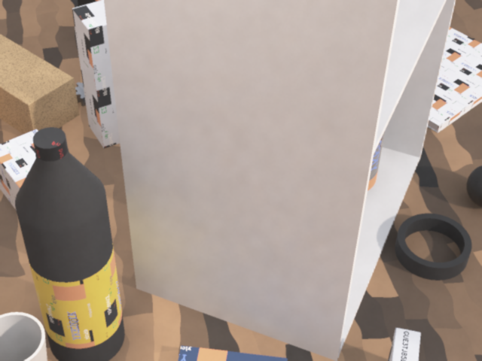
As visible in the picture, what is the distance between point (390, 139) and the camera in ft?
3.964

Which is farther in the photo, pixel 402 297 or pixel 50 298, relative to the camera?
pixel 402 297

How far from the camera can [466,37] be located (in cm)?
141.7

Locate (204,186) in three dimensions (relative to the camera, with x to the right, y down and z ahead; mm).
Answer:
(-38, 6, 862)

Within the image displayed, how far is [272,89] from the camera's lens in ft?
2.430

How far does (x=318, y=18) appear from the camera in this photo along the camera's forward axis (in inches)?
26.46

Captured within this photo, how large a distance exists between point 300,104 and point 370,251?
392mm

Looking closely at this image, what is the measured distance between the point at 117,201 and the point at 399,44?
0.467 metres

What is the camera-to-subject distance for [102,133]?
3.947 ft

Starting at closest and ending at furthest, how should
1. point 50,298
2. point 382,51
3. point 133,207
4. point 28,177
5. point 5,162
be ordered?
point 382,51
point 28,177
point 50,298
point 133,207
point 5,162

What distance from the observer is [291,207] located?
2.720 feet

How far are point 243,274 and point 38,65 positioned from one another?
0.517m

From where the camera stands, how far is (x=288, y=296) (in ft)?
3.035

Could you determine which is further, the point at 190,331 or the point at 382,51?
the point at 190,331

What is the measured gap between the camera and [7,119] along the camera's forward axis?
1252 millimetres

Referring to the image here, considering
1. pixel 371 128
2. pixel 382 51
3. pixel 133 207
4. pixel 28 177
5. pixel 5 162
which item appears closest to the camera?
pixel 382 51

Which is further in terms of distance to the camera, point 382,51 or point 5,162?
point 5,162

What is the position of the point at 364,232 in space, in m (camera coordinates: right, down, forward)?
(0.162, 0.069, 1.101)

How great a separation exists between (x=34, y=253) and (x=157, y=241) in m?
0.168

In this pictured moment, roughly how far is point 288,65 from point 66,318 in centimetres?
37.5

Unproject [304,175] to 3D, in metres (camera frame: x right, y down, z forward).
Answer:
(0.060, -0.005, 0.793)

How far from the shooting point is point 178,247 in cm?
94.8

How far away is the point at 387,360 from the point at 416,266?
0.139 meters
